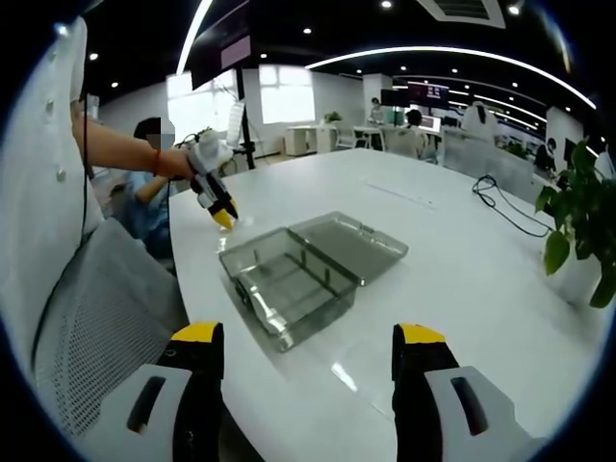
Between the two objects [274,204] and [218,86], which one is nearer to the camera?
[274,204]

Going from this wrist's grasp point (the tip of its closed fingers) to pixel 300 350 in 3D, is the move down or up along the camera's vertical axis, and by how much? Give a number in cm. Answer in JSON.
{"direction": "down", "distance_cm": 6.2}

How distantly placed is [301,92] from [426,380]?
6176mm

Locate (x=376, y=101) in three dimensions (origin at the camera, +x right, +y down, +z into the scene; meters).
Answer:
(1.478, -2.913, 3.548)

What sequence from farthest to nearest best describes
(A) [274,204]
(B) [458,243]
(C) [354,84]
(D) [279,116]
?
(C) [354,84] > (D) [279,116] > (A) [274,204] > (B) [458,243]

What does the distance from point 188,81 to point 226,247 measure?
17.620 feet

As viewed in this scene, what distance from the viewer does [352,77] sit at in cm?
506.2

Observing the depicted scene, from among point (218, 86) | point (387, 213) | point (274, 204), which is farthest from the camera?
point (218, 86)

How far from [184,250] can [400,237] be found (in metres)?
0.437

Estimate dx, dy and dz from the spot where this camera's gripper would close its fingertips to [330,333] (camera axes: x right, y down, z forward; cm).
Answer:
(2.1, 4.9, 8.6)

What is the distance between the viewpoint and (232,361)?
0.181 m

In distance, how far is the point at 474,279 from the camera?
24.6cm

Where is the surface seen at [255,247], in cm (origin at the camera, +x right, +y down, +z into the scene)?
(-8.1, 1.8, 30.3)

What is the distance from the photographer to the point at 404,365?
8.8 centimetres

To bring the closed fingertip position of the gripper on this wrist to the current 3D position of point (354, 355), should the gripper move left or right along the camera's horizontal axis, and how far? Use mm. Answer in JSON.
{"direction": "right", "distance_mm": 44}

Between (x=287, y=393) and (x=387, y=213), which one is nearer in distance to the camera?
(x=287, y=393)

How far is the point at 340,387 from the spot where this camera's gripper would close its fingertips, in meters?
0.094

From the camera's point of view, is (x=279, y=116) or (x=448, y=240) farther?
(x=279, y=116)

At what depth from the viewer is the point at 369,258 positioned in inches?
11.09

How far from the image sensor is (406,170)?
30.49 inches

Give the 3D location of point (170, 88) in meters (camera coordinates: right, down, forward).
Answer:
(-3.269, -3.505, 3.013)

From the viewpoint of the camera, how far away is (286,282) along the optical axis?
28.4 centimetres

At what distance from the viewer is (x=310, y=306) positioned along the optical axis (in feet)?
0.803

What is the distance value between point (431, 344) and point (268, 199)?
521 millimetres

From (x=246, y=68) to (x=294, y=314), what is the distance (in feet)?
18.943

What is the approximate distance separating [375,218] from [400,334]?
13.22 inches

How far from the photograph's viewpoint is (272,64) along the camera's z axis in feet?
12.912
